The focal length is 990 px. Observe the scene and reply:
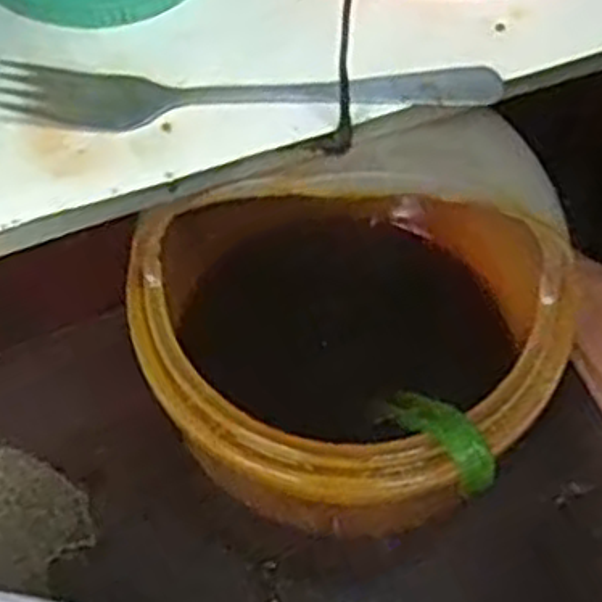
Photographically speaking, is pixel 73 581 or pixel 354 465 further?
pixel 73 581

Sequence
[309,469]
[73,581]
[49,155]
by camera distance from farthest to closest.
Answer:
[73,581] > [309,469] > [49,155]

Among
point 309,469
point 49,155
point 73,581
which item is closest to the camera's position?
point 49,155

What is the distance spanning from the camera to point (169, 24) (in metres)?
0.360

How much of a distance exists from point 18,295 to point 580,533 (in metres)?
0.388

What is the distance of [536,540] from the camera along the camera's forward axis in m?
0.615

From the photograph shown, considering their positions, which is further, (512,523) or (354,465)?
(512,523)

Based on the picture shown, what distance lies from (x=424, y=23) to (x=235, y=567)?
37.2cm

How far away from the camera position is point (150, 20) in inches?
14.18

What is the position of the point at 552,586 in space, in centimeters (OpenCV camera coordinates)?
(14.8, 16.8, 60.9)

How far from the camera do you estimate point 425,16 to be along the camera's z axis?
0.369 m

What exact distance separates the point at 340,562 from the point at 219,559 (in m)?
0.074

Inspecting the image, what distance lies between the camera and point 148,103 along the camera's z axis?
342 mm

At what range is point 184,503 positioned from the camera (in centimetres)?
63.0

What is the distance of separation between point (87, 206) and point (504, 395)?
0.642 ft

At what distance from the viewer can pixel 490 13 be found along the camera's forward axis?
36.4 cm

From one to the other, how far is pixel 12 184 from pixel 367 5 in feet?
0.489

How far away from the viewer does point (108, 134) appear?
13.25 inches

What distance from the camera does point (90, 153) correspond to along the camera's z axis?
0.333 metres

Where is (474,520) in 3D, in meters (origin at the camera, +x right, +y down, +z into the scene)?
(0.105, 0.133, 0.623)

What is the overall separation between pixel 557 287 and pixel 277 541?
0.273 m

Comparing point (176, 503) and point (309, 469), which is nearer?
point (309, 469)

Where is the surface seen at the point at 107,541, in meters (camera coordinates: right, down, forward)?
(-0.122, 0.150, 0.626)
